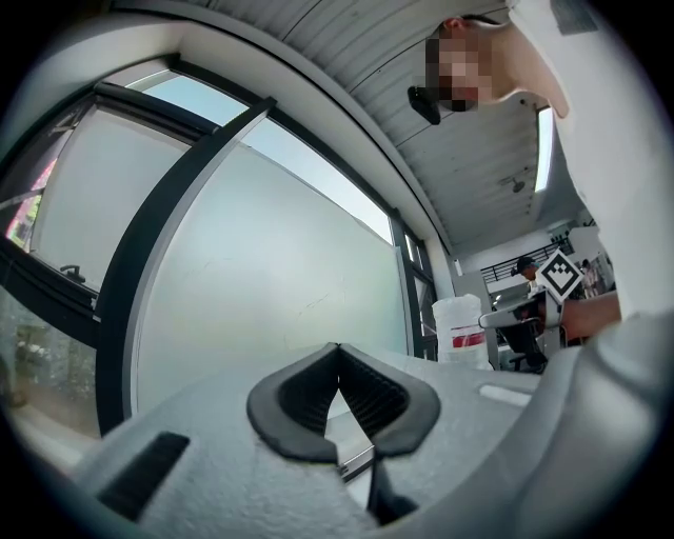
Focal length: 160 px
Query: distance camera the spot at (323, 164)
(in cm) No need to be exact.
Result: 112 centimetres
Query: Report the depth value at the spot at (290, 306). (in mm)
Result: 635 millimetres
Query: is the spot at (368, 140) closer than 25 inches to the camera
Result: no
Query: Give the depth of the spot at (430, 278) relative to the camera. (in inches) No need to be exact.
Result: 84 inches
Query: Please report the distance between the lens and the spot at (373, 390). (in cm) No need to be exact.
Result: 7 centimetres
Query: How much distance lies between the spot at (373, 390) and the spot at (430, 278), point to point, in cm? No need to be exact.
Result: 246 centimetres
